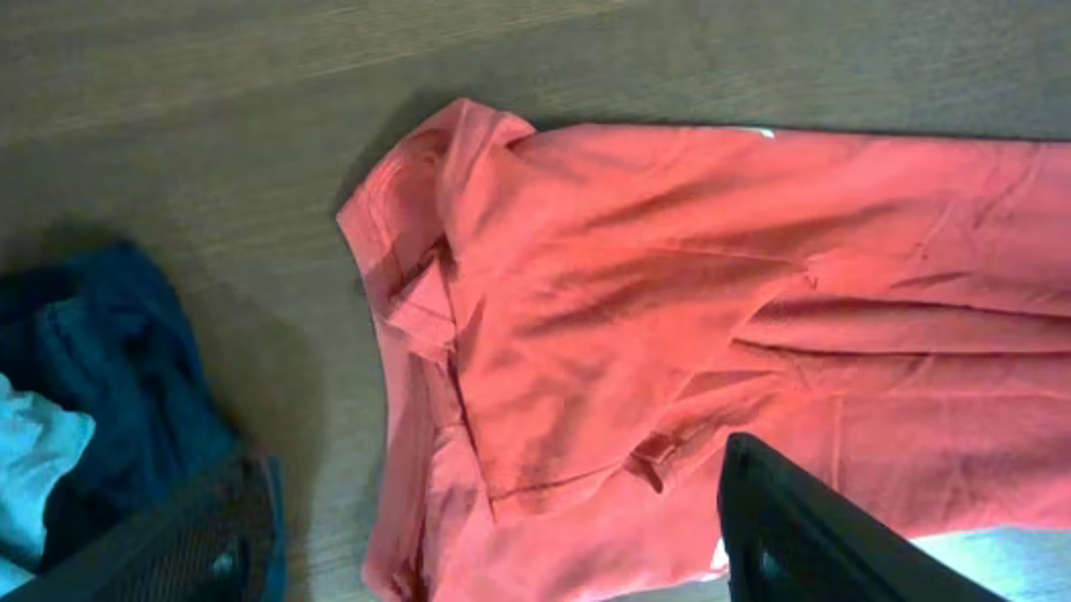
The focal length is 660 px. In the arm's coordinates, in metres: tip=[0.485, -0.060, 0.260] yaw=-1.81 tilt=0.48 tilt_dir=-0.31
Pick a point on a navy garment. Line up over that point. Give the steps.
Navy garment: pixel (76, 326)
Spot straight below the gripper: (480, 313)
Offset right in the image ≈ -0.188 m
Offset up in the image ≈ -0.005 m
Image right, in the arm's axes = (cos(yaw), sin(yaw)) = (cos(-1.81), sin(-1.81)) = (-0.237, -0.972)
Image up, in the arm's axes = (-sin(yaw), cos(yaw)) = (0.972, -0.237)
Move = offset right × image right + offset up × image up = -0.188 × (-0.237, -0.972) + (-0.005) × (0.972, -0.237) = (0.040, 0.184) m
Goal = tip + move = (0.485, -0.060) + (0.040, 0.184) = (0.525, 0.124) m
Length of the move = √(0.040² + 0.184²) = 0.188 m
Lined up already (within 0.02 m)? 0.188 ≥ 0.02, so no
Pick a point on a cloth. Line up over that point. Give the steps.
Cloth: pixel (854, 295)
Spot straight below the gripper: (480, 313)
Offset right in the image ≈ 0.209 m
Offset up in the image ≈ 0.010 m
Image right, in the arm's axes = (cos(yaw), sin(yaw)) = (cos(-1.81), sin(-1.81)) = (-0.237, -0.972)
Image up, in the arm's axes = (-sin(yaw), cos(yaw)) = (0.972, -0.237)
Move = offset right × image right + offset up × image up = 0.209 × (-0.237, -0.972) + 0.010 × (0.972, -0.237) = (-0.040, -0.206) m
Goal = tip + move = (0.485, -0.060) + (-0.040, -0.206) = (0.445, -0.266) m
Length of the move = √((-0.040)² + (-0.206)²) = 0.210 m
Lined up already (within 0.02 m)? 0.210 ≥ 0.02, so no
